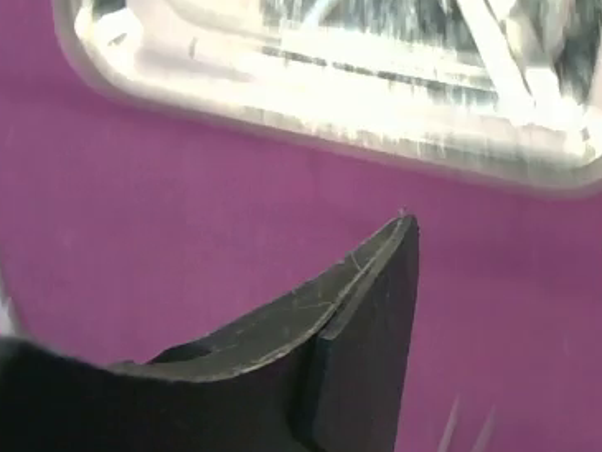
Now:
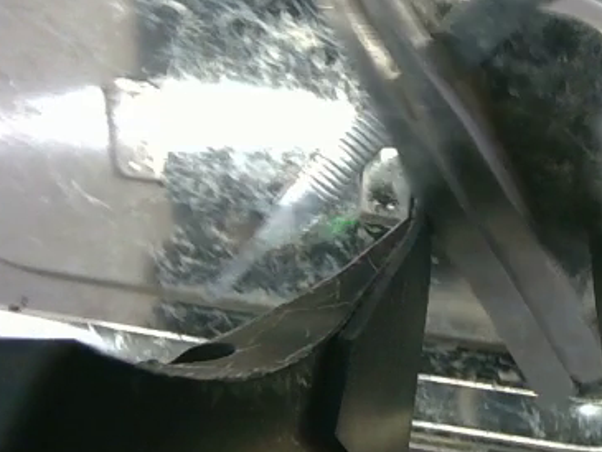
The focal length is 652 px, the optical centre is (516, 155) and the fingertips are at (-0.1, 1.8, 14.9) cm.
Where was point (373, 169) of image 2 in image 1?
out of view
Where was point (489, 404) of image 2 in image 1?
[483, 124]
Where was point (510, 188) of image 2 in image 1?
out of view
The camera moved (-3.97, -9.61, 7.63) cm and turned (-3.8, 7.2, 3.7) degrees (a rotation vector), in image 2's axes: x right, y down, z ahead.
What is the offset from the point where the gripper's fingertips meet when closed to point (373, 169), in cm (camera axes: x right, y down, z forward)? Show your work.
Match in image 1: out of view, so can't triangulate
Depth by eye: about 15.0 cm
Right of the camera = (x - centre x) * depth / focal length = (373 - 516) * 15.0 / 652 = -3.3 cm
Down from the camera = (y - centre y) * depth / focal length = (169 - 155) * 15.0 / 652 = 0.3 cm
From the fingertips = (right, down, depth) - fingertips = (-3.3, 0.3, 15.0) - (-0.1, 1.8, 14.9) = (-3.2, -1.5, 0.1) cm
Between the fingers? maybe
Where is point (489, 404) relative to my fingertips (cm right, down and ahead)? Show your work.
Match in image 1: (483, 124)
Lens distortion: small
Without the rotation = (483, 124) rotated by (3.8, -7.2, -3.7) degrees = (396, 85)
Parallax in y = 85 - 404 = -319 px
Pixels from centre = 85 - 155 = -70 px
Depth = (focal length * move down - pixels from centre * move ahead) / parallax = (652 * (-9.61) - (-70) * 7.63) / (-319) = (-6265.72 - (-534.1)) / (-319) = -5731.62 / (-319) = 18.0 cm
Right of the camera = (x - centre x) * depth / focal length = (489 - 516) * 18.0 / 652 = -0.7 cm
Down from the camera = (y - centre y) * depth / focal length = (404 - 155) * 18.0 / 652 = 6.9 cm
From the fingertips = (right, down, depth) - fingertips = (-0.7, 6.9, 18.0) - (-0.1, 1.8, 14.9) = (-0.6, 5.1, 3.1) cm
Between the fingers? no
